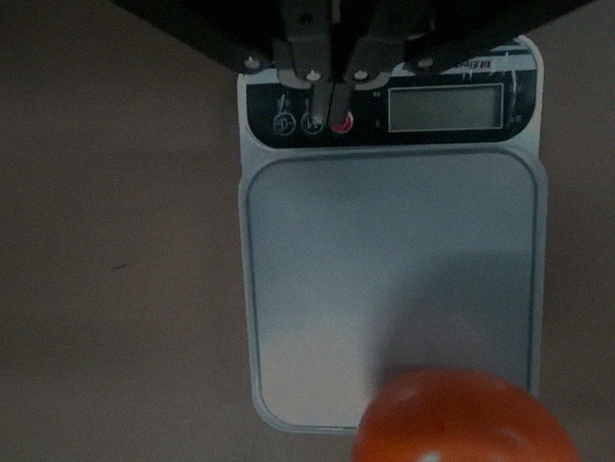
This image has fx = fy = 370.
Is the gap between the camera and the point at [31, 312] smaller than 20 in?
Yep.
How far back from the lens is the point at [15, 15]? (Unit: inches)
8.6 in.
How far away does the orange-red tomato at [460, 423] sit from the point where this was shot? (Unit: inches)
5.0 in.
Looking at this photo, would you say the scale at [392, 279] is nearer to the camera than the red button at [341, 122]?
Nope.
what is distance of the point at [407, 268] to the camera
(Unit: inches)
7.0 in.
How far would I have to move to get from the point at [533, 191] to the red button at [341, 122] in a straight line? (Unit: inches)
3.7 in.
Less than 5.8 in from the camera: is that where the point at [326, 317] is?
Nope.
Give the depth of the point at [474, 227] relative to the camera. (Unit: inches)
6.7 in.
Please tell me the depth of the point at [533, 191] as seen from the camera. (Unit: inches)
6.5 in.
